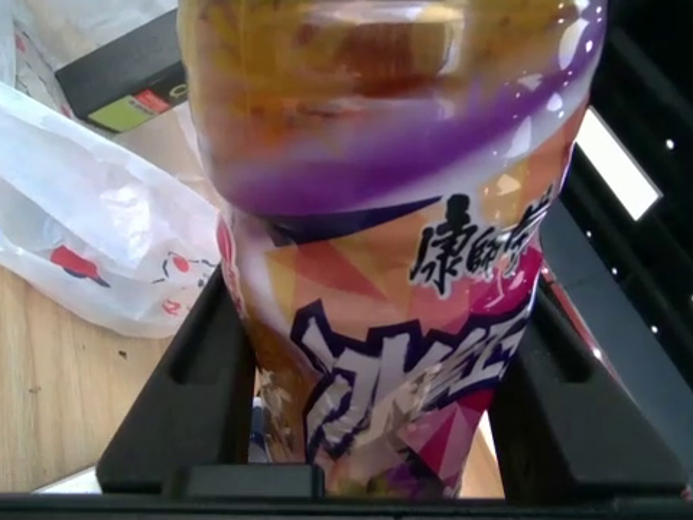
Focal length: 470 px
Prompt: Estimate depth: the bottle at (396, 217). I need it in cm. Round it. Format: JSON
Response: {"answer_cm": 7}

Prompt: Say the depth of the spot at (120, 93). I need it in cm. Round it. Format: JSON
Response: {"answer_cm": 34}

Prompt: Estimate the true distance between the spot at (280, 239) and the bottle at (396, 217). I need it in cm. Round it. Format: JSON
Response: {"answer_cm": 2}

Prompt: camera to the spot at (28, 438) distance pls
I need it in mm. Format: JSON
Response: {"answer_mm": 178}

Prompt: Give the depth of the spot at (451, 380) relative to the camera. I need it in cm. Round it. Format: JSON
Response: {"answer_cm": 9}

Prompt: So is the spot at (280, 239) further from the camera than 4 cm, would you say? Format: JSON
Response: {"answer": true}

